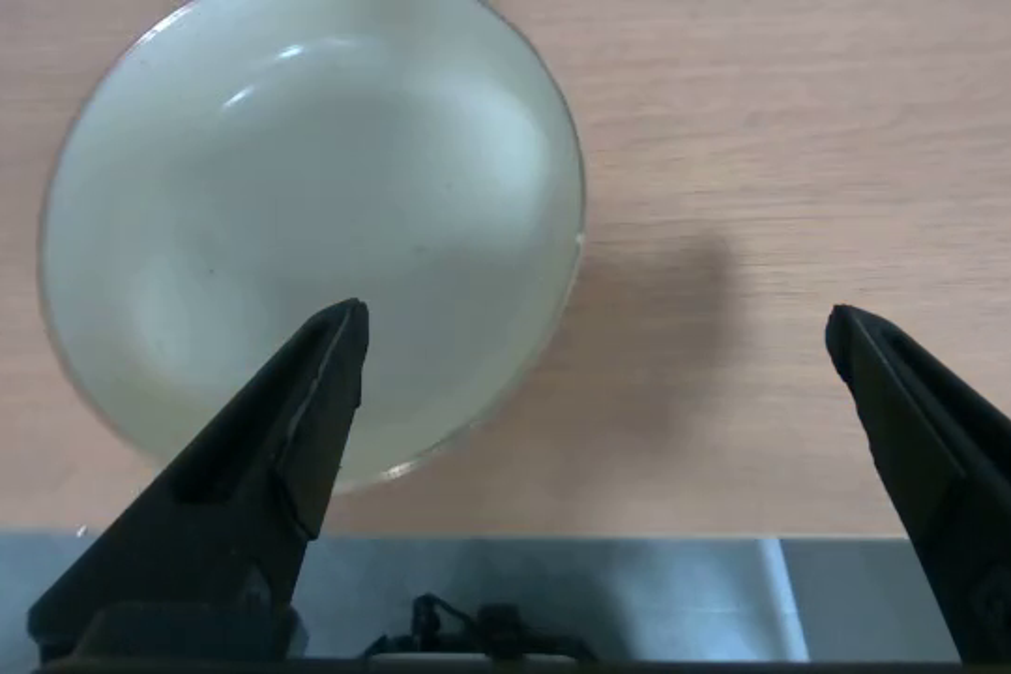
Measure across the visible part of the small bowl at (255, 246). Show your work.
True size: about 15.5 cm
Edge pixels: (40, 246), (581, 246)
Size in the image = 581 - 40 = 541 px
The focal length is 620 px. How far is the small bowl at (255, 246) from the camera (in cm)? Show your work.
Distance = focal length * true size / size in the image = 620 * 15.5 / 541 = 17.8 cm
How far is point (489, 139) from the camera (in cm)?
19.4
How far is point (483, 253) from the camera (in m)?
0.186
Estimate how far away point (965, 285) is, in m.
0.170
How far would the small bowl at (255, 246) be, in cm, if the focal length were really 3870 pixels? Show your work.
Distance = focal length * true size / size in the image = 3870 * 15.5 / 541 = 110.9 cm
